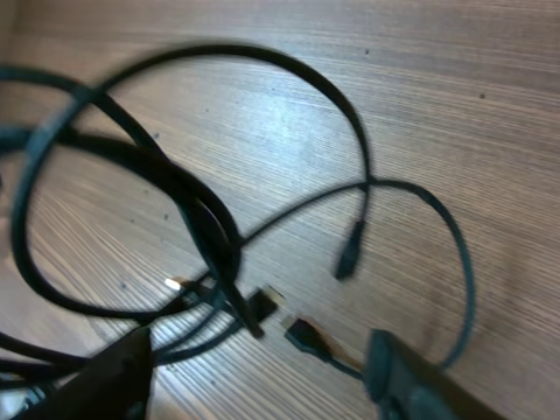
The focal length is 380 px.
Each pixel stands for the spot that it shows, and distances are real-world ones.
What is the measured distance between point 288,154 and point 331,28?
0.124 m

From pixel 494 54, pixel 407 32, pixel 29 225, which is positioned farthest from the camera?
pixel 29 225

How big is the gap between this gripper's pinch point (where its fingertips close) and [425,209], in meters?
0.238

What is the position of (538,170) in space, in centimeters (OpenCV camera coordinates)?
(17.8, -2.7, 26.6)

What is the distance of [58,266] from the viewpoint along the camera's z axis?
52.9cm

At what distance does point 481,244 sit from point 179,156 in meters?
0.316

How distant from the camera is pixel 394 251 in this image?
12.10 inches

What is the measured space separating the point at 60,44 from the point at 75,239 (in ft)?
1.050

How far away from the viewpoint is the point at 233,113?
0.400 m

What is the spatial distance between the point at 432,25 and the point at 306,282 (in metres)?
0.240

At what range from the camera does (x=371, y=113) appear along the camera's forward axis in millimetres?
328

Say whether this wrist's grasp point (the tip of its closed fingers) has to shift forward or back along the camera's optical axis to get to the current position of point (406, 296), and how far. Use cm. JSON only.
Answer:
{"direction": "forward", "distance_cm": 20.5}

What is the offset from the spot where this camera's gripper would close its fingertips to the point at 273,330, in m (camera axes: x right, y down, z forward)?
(-0.002, 0.078, 0.258)

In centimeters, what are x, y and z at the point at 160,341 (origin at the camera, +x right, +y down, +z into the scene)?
(-13.5, 14.8, 42.0)

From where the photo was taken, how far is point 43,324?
53.5 cm

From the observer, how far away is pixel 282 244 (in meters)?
0.357

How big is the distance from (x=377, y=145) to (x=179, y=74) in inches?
10.29

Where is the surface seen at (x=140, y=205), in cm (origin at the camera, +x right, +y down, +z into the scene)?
(-17.1, -0.5, 45.7)

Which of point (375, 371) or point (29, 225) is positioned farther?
point (29, 225)

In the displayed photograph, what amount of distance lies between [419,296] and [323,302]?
80 mm

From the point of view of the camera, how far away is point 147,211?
0.450 m

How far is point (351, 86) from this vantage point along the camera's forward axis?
1.112 ft

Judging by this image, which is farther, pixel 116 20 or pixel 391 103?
pixel 116 20

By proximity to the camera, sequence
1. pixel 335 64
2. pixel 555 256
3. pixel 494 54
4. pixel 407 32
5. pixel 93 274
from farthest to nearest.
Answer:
pixel 93 274
pixel 335 64
pixel 407 32
pixel 494 54
pixel 555 256

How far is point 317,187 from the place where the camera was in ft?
1.133

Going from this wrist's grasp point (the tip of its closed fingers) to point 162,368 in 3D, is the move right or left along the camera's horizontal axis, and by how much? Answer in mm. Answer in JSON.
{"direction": "left", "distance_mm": 127}

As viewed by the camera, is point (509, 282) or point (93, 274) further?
point (93, 274)
